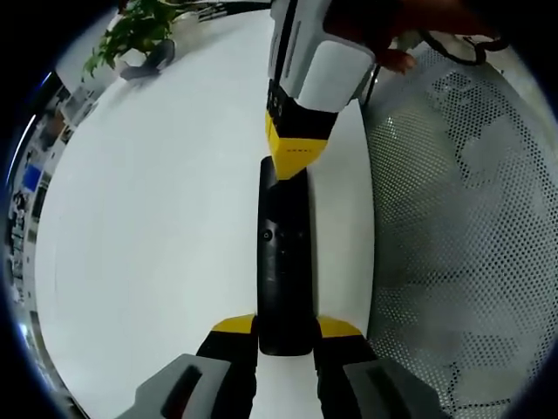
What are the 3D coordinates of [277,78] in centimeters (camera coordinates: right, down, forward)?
(-0.6, -8.0, 8.0)

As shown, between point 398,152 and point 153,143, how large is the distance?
0.28 metres

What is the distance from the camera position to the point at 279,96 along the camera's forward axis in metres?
0.07

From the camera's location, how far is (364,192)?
153 millimetres

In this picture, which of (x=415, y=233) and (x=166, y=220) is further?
(x=166, y=220)

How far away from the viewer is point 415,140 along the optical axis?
0.12 meters

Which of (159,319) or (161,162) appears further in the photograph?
(161,162)

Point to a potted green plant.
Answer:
(139, 35)

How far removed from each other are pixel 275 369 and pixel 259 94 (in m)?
0.29

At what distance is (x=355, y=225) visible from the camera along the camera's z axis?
0.15 metres

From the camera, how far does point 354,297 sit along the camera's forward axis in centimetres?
13.1

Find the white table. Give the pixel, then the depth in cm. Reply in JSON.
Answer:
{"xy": [148, 227], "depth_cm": 15.0}

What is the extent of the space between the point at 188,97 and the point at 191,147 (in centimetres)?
12.1

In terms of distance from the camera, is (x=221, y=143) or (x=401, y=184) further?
(x=221, y=143)

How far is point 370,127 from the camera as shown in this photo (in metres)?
0.17

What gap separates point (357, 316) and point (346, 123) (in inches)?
7.48

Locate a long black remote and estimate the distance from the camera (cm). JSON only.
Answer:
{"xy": [283, 253], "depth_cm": 13.2}

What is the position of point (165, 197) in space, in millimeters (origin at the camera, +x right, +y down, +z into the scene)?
(-125, -25, 157)

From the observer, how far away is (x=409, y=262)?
0.382 ft

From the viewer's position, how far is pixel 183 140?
177mm
